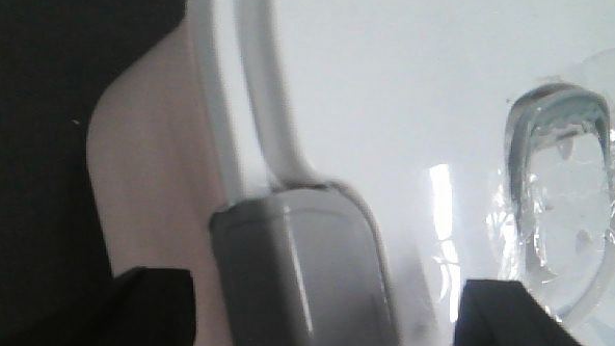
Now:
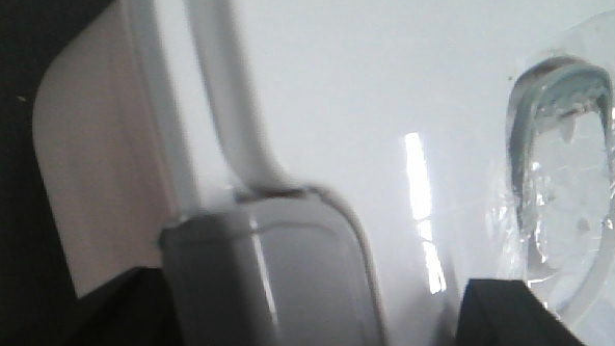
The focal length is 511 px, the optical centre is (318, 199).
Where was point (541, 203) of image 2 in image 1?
[539, 211]
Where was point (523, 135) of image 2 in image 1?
[520, 150]
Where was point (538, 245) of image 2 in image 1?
[537, 250]
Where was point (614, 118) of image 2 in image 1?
[613, 140]
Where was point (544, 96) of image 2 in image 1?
[540, 116]
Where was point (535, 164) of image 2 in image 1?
[532, 176]
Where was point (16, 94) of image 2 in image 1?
[70, 118]
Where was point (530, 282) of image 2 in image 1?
[528, 283]
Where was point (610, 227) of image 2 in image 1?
[612, 241]
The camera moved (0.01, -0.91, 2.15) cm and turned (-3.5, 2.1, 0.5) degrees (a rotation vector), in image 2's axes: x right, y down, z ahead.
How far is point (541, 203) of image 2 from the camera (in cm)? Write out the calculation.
Match in image 1: (539, 211)
Lens distortion: small
With the camera's turn undone = (539, 211) rotated by (3.5, -2.1, -0.5) degrees = (517, 178)
Disparity in y = 178 - 203 = -25 px
Pixels from centre = 178 - 199 = -21 px
Depth = (focal length × move down - pixels from centre × move ahead) / disparity = (511 × (-0.91) - (-21) × 2.15) / (-25) = (-465.01 - (-45.15)) / (-25) = -419.86 / (-25) = 16.8 cm
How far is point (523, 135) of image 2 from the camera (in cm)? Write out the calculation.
Match in image 1: (520, 150)
Lens distortion: small
With the camera's turn undone = (520, 150) rotated by (3.5, -2.1, -0.5) degrees = (500, 117)
Disparity in x = 500 - 523 = -23 px
Pixels from centre = 500 - 318 = 182 px
Depth = (focal length × move right - pixels from centre × move ahead) / disparity = (511 × 0.01 - 182 × 2.15) / (-23) = (5.11 - 391.3) / (-23) = -386.19 / (-23) = 16.8 cm
